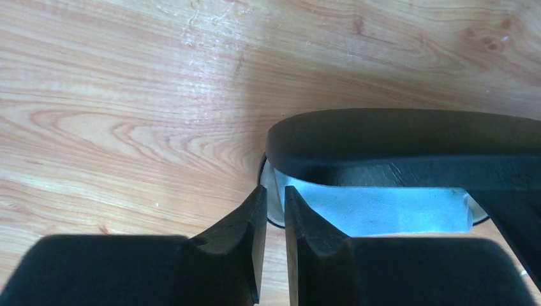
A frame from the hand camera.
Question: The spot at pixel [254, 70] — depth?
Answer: It's about 14.7 centimetres away.

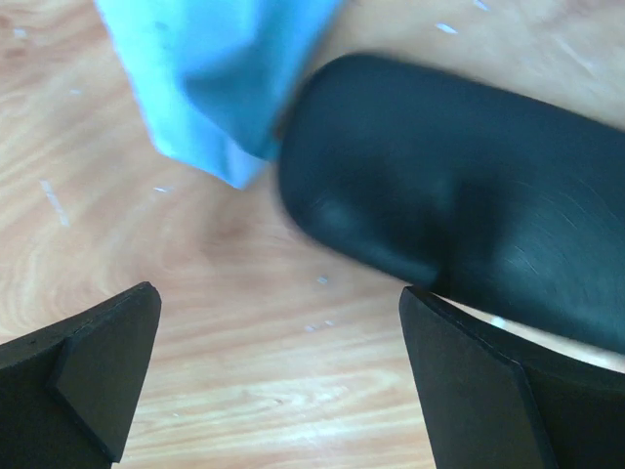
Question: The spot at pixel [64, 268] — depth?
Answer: It's about 19.4 centimetres away.

